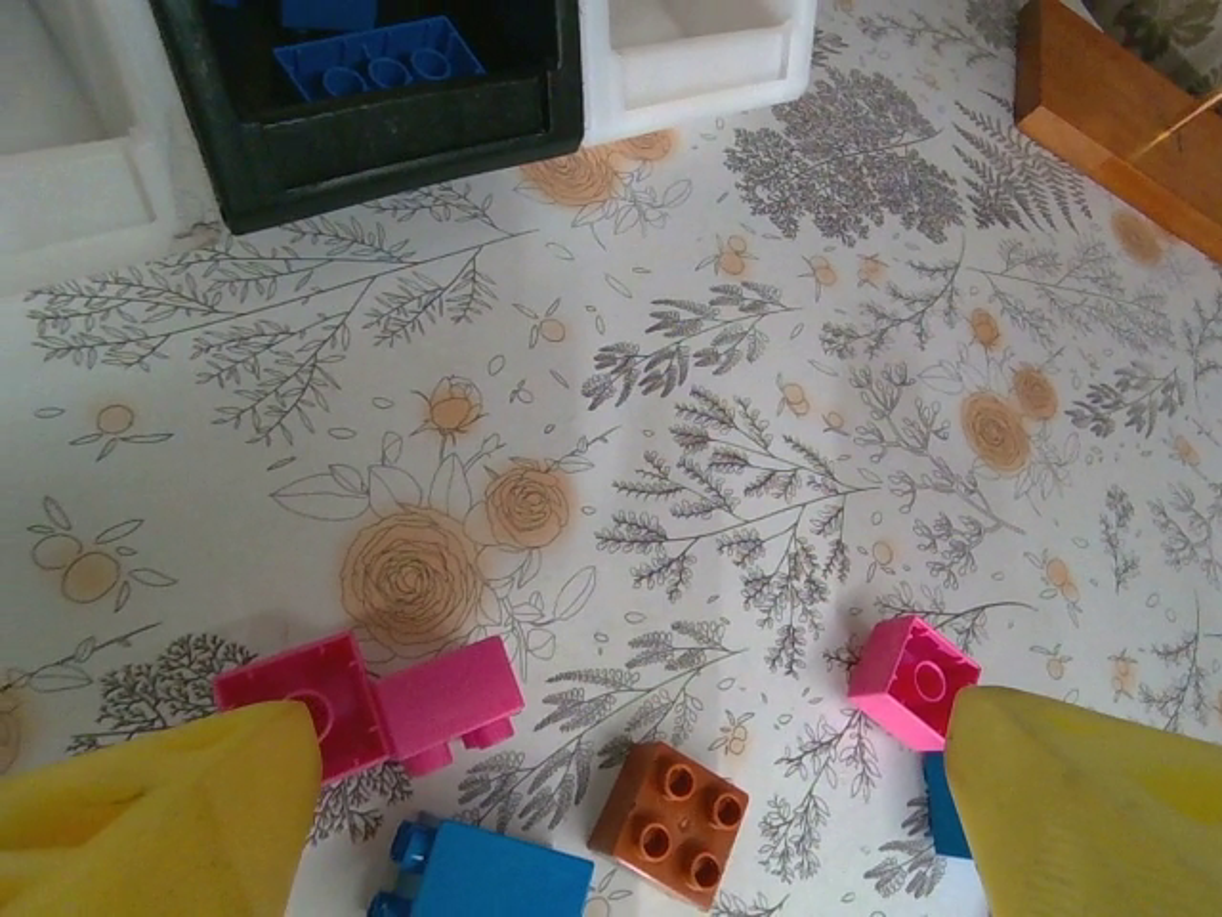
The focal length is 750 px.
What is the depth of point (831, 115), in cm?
36.7
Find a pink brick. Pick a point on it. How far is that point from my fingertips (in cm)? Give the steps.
Where the fingertips would meet: pixel (631, 732), depth ≈ 9.4 cm
Pink brick: pixel (909, 673), depth ≈ 24.1 cm
Forward = object depth − fingertip depth = 24.1 − 9.4 = 14.7 cm
Right of the fingertips ≈ 9.3 cm
Down from the fingertips ≈ 3.5 cm
Total distance = √(forward² + right² + down²) = √(14.7² + 9.3² + 3.5²) = 17.7 cm
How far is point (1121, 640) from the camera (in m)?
0.32
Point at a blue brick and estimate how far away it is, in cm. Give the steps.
Location: (464, 870)
Opposite edges: (400, 869), (592, 869)
Span in the image = 592 − 400 = 192 px
True span ≈ 4.4 cm
Distance = focal length × true span ÷ span in the image = 750 × 4.4 ÷ 192 = 17.2 cm
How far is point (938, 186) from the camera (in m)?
0.38
